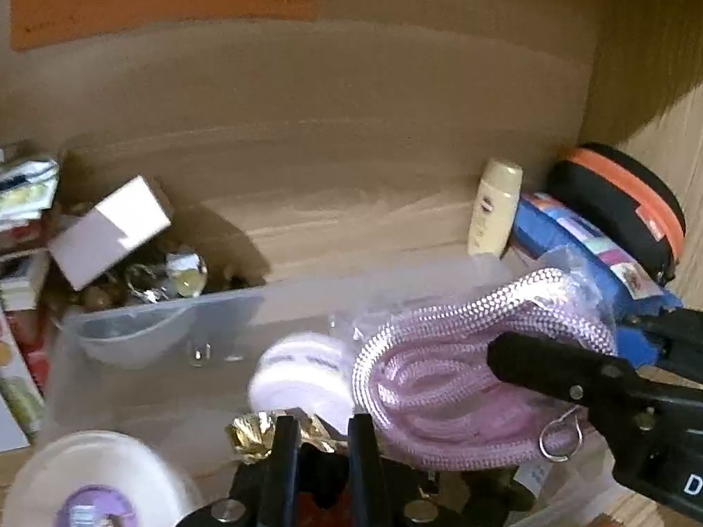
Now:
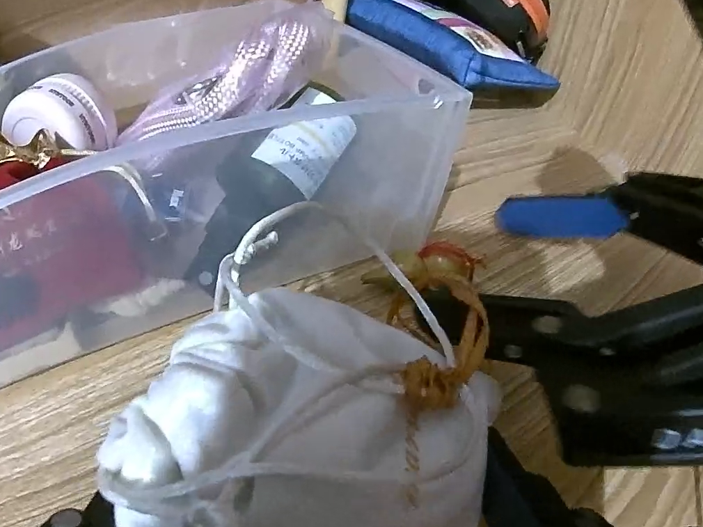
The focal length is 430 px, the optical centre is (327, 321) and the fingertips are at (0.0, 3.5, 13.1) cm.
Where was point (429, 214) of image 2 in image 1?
[602, 497]
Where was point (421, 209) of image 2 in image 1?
[601, 498]
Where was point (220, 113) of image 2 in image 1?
[488, 435]
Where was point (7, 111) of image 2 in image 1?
[261, 376]
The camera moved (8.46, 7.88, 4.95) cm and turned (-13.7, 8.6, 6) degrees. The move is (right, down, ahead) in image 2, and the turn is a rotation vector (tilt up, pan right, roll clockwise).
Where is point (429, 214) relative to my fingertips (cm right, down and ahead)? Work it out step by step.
Match in image 1: (602, 497)
Lens distortion: too large to triangulate
Estimated depth ≈ 16.5 cm
Right of the camera ≈ 4.1 cm
Down from the camera ≈ -4.3 cm
Offset = (right, down, depth) - fingertips = (4.1, -4.3, 16.5) - (0.0, 3.5, 13.1) = (4.1, -7.8, 3.4) cm
If I closed now, would that point be between the fingertips? no
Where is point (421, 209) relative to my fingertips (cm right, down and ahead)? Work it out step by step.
Match in image 1: (601, 498)
Lens distortion: too large to triangulate
Estimated depth ≈ 16.4 cm
Right of the camera ≈ 3.7 cm
Down from the camera ≈ -4.4 cm
Offset = (right, down, depth) - fingertips = (3.7, -4.4, 16.4) - (0.0, 3.5, 13.1) = (3.7, -7.9, 3.3) cm
If I closed now, would that point be between the fingertips? no
